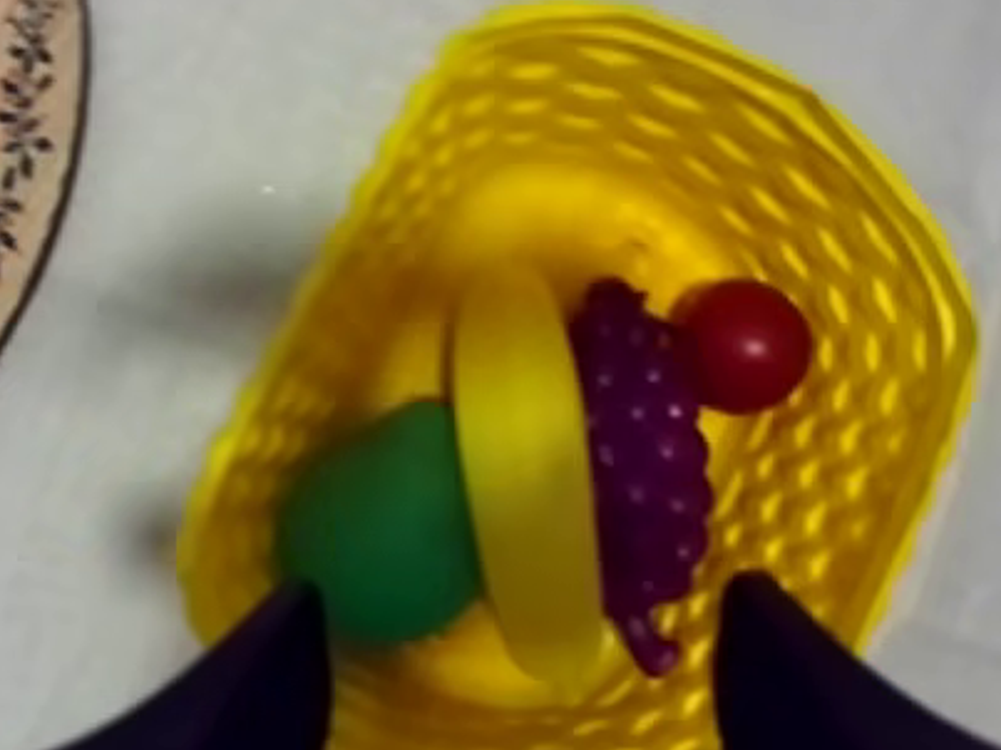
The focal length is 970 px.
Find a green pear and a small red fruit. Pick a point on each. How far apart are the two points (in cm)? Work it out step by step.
Green pear: at (378, 522), depth: about 26.0 cm
Small red fruit: at (743, 343), depth: about 31.0 cm
Difference across the image: about 12.1 cm
Depth difference = 31.0 - 26.0 = 5.0 cm
Total distance = sqrt(difference across the image^2 + depth difference^2) = sqrt(12.1^2 + 5.0^2) = 13.1 cm
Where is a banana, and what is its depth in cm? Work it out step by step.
Pixel: (527, 465)
Edges: (466, 493), (589, 474)
Size in pixels = sqrt((589 - 466)^2 + (493 - 474)^2) = 124 px
Physical size: about 3.4 cm
Depth = focal length * physical size / size in pixels = 970 * 3.4 / 124 = 26.6 cm
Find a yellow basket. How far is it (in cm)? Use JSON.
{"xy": [870, 224], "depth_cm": 27.9}
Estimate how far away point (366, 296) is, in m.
0.262
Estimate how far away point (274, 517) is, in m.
0.260
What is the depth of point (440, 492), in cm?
26.4
